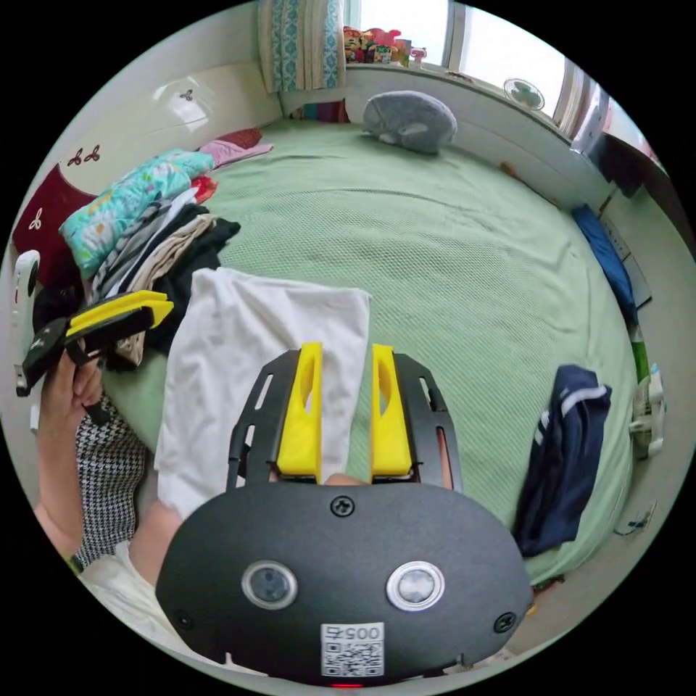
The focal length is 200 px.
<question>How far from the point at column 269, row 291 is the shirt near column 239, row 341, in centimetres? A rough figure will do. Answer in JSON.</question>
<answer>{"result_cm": 8}</answer>
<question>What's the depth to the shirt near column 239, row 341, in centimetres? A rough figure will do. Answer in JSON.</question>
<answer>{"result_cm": 26}</answer>
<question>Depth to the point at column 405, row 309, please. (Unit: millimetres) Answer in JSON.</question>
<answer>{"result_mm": 277}</answer>
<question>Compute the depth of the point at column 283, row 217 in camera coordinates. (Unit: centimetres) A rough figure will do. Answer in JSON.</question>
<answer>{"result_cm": 36}</answer>
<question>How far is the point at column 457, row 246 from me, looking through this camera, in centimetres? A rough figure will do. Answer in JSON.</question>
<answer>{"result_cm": 33}</answer>
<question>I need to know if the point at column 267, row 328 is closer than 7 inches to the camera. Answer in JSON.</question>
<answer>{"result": false}</answer>
